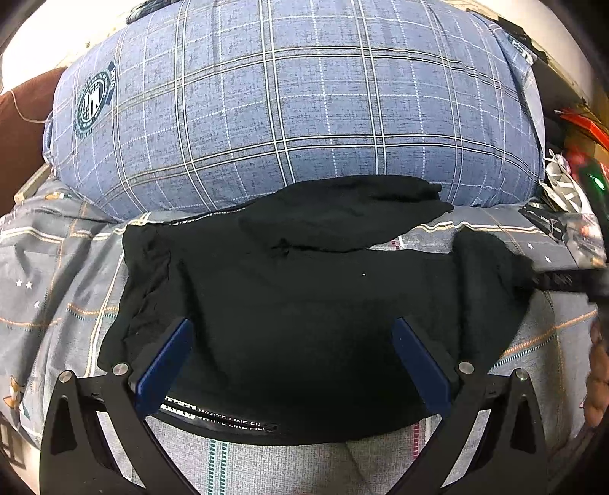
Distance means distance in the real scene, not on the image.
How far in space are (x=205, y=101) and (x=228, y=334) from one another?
0.340 metres

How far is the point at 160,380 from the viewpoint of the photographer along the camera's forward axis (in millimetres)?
70

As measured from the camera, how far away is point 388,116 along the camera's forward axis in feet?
0.997

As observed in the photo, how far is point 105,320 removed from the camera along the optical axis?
21.8cm

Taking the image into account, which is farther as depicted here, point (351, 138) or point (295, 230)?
point (351, 138)

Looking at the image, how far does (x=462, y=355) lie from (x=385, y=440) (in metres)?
0.102

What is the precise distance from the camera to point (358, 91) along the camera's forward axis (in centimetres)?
29.1

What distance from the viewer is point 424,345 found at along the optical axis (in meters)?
0.079

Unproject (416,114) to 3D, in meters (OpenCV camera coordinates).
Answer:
(0.198, -0.218, 0.295)

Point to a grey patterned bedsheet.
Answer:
[57, 274]

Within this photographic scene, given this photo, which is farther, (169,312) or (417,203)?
(417,203)

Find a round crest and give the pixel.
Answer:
[93,101]

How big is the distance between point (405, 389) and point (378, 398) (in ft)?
0.076

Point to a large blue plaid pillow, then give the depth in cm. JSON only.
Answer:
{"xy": [289, 106], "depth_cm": 30.7}

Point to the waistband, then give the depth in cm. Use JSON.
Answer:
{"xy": [220, 417], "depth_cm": 13.4}

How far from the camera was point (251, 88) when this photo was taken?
0.295m

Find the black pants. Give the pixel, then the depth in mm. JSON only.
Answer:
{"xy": [305, 304], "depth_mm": 213}

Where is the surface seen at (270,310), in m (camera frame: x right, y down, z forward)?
(-0.022, 0.056, 0.212)

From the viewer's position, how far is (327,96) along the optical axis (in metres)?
0.298

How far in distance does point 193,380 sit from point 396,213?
32.9cm

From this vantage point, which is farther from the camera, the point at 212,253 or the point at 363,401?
the point at 212,253

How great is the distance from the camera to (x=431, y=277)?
21.6 centimetres
